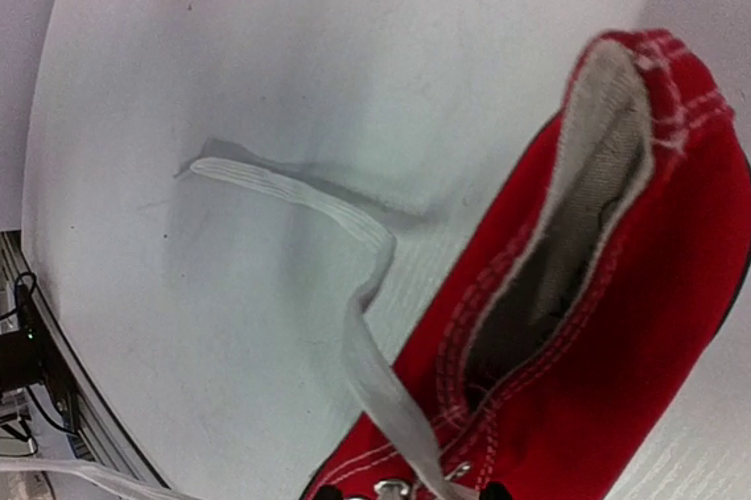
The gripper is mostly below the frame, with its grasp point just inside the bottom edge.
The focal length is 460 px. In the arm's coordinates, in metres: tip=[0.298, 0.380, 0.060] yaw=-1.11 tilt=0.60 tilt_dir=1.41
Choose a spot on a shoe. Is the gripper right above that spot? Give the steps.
Shoe: at (597, 277)
Where the gripper would land: (440, 479)
Offset right in the picture ≈ 0.031 m
Offset up in the picture ≈ 0.052 m
Picture right, in the arm's axes = (cos(yaw), sin(yaw)) = (cos(-1.11), sin(-1.11)) = (0.445, -0.896)
Picture up, in the arm's axes = (-sin(yaw), cos(yaw)) = (0.896, 0.445)
Move = offset right × picture right + offset up × picture up = 0.031 × (0.445, -0.896) + 0.052 × (0.896, 0.445) = (0.060, -0.005) m
Target = tip + move = (0.298, 0.380) + (0.060, -0.005) = (0.358, 0.375) m
Length of the move = √(0.060² + (-0.005)²) = 0.060 m
Lined up (within 0.02 m)? 0.060 ≥ 0.02, so no
